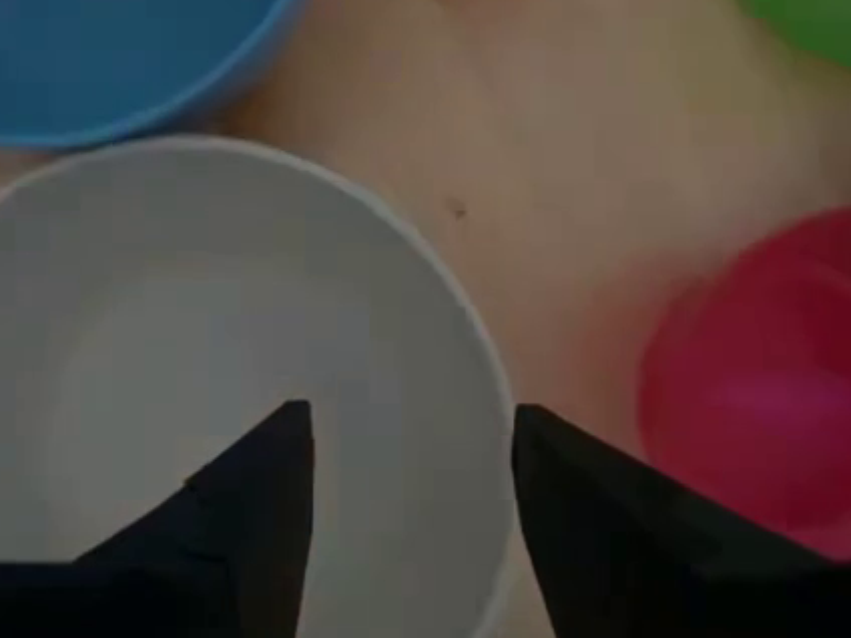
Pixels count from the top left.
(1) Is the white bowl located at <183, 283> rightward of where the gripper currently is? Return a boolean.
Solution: False
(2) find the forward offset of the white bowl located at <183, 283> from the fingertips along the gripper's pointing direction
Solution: 12cm.
